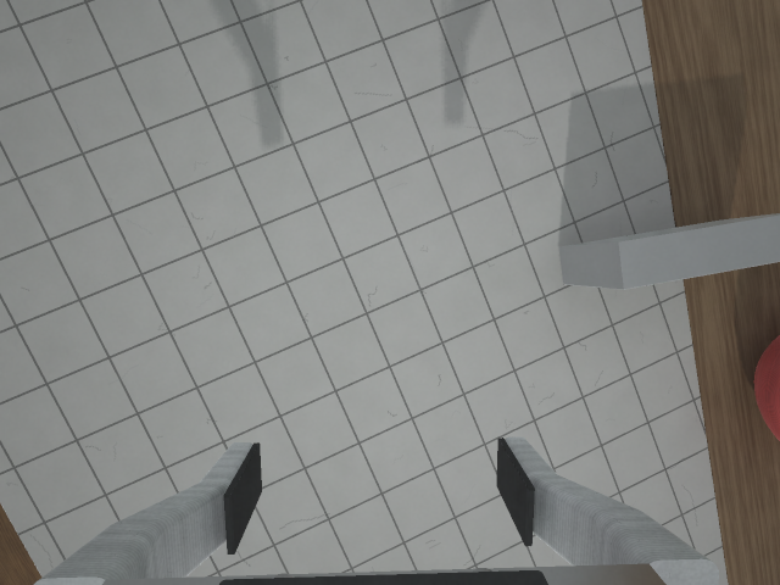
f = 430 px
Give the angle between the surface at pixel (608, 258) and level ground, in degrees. 90
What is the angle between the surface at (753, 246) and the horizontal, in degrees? 0
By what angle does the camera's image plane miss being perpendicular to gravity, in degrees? 8
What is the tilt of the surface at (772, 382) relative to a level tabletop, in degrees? 76
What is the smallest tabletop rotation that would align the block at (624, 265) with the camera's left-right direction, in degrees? 9
